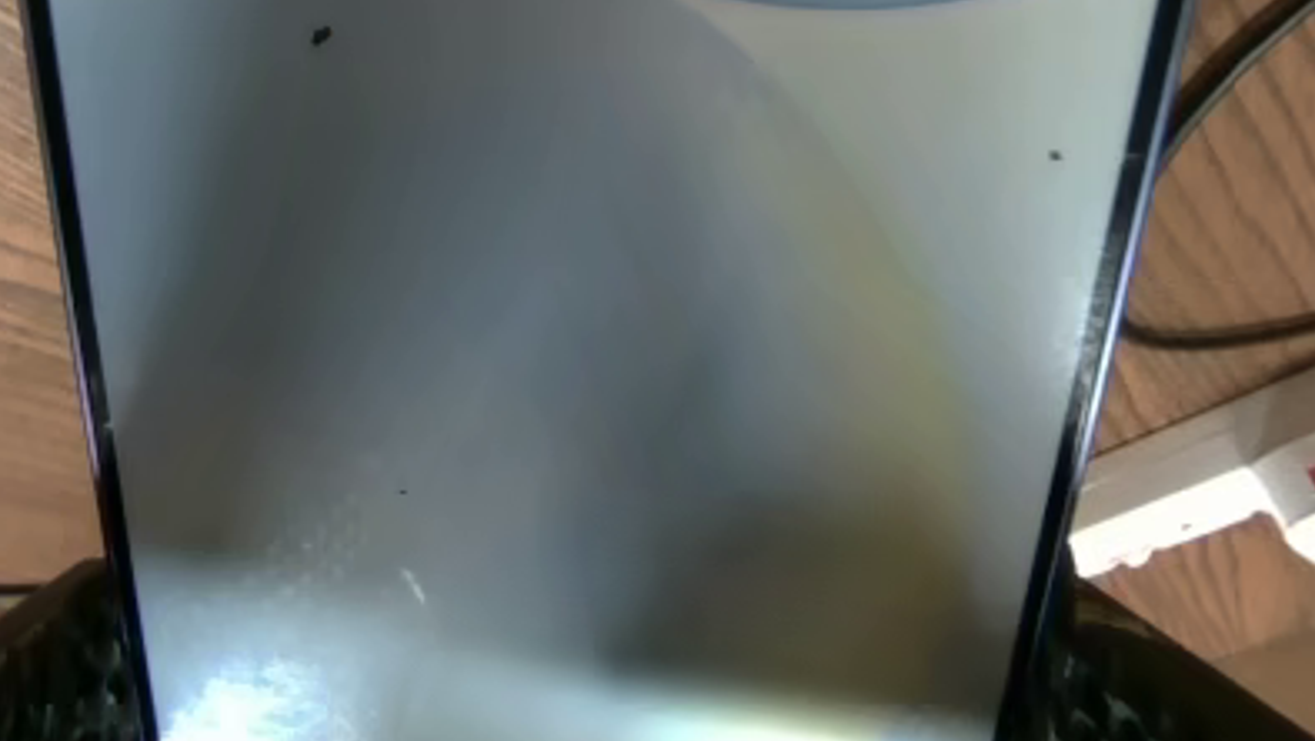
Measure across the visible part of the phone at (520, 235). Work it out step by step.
Real size ≈ 7.4 cm
Edges: (58, 235), (1136, 235)
Apparent size = 1136 − 58 = 1078 px
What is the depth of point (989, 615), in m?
0.082
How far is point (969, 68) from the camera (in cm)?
6.9
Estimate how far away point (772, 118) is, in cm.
7.1
